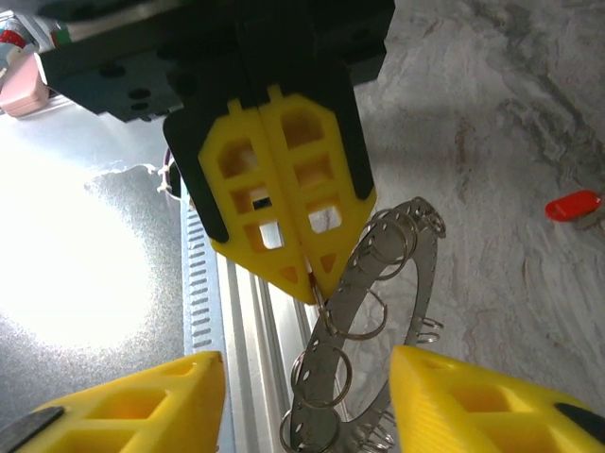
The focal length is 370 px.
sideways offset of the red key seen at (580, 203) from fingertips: 25.1cm to the right
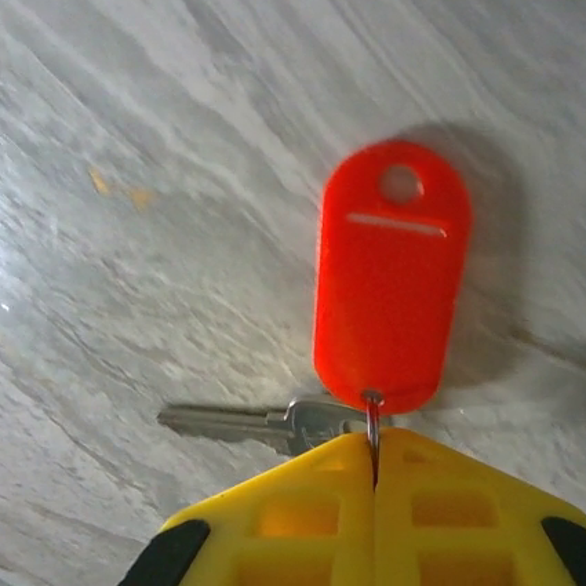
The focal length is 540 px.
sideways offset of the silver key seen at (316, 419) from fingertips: 1.1cm to the left
